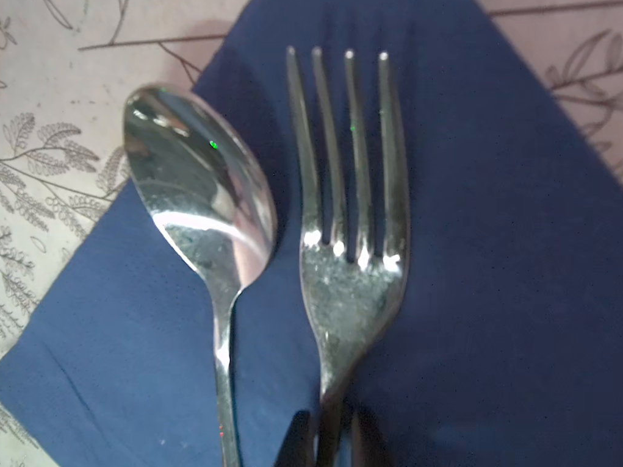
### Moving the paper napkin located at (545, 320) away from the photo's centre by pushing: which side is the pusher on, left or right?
Left

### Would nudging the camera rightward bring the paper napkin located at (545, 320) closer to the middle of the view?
Yes

